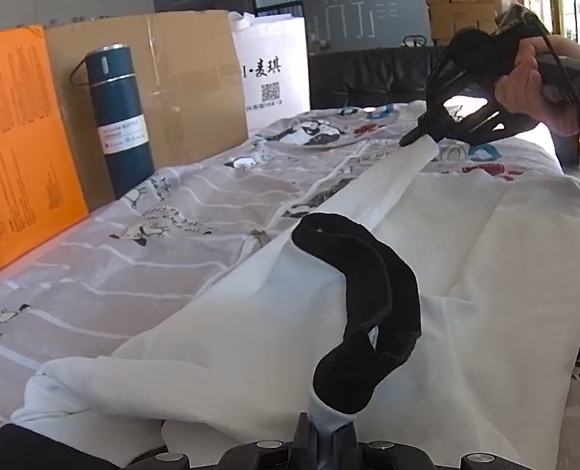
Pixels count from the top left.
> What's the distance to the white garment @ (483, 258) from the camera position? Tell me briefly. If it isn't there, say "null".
25.4 centimetres or so.
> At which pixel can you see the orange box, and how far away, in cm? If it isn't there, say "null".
(2, 147), 47.5 centimetres
